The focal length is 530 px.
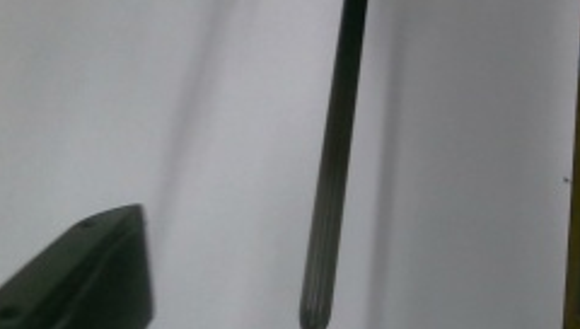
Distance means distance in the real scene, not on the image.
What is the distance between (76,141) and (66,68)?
32 millimetres

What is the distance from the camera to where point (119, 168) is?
201mm

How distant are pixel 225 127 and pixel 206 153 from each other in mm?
13

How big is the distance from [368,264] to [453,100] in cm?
7.7

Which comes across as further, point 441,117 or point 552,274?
point 441,117

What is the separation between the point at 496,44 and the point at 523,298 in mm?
107

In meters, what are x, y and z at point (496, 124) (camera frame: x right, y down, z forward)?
(0.084, -0.016, 0.211)

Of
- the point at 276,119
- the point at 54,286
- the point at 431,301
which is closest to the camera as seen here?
the point at 54,286

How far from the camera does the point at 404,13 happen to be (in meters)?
0.228

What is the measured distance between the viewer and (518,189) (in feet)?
0.659

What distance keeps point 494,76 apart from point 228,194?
0.120 metres

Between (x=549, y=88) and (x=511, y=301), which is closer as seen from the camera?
(x=511, y=301)

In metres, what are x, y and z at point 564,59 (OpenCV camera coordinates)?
(0.117, -0.045, 0.222)

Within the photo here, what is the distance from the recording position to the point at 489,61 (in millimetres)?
220

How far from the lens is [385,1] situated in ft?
0.753

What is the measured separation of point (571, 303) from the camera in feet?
0.829

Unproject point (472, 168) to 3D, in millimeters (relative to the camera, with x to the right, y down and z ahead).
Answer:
(72, 2, 204)

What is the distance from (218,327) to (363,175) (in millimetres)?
78

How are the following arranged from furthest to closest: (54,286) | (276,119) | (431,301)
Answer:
(276,119) → (431,301) → (54,286)

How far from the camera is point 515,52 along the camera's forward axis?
0.222 metres

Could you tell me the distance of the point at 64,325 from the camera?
65mm

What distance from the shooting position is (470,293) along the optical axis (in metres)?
0.186

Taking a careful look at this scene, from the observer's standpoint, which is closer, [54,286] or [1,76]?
[54,286]
